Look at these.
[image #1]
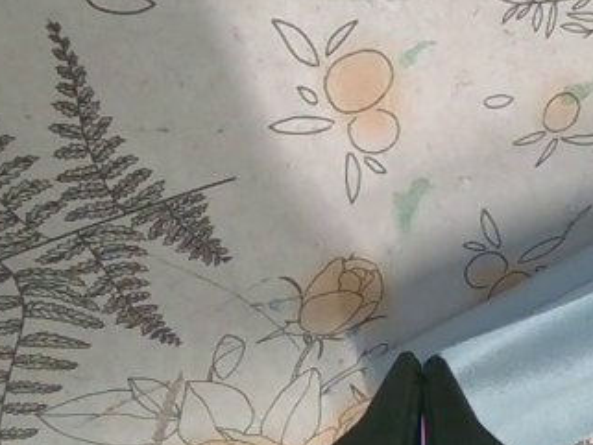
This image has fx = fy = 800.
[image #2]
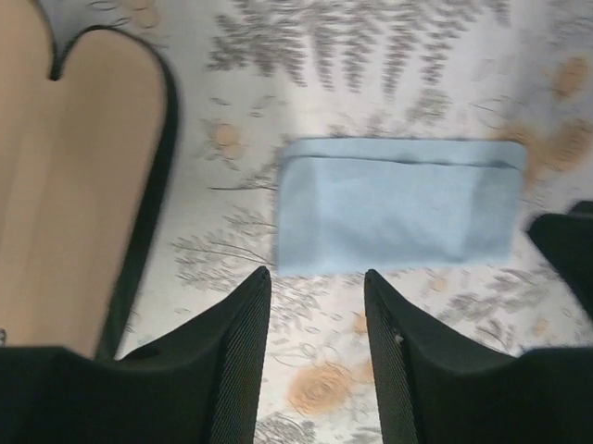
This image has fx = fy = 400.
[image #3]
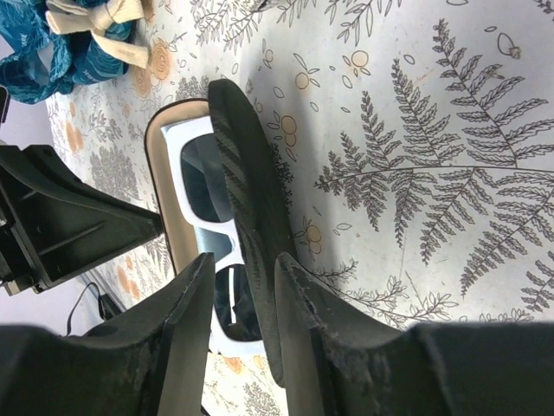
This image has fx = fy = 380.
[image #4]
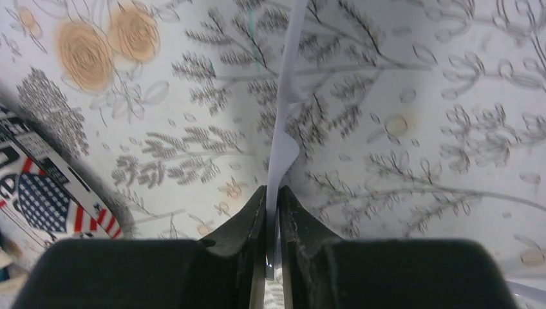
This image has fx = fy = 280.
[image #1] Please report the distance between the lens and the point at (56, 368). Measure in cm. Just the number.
15.4
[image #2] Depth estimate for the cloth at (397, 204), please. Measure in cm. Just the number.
20.8
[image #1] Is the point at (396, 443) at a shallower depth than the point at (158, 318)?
yes
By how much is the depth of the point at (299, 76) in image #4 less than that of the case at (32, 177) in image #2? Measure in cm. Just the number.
3.9
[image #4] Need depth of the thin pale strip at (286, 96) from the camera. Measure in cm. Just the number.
13.3
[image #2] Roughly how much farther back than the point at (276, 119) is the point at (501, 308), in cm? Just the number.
7.3
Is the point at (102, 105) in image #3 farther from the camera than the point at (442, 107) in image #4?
yes
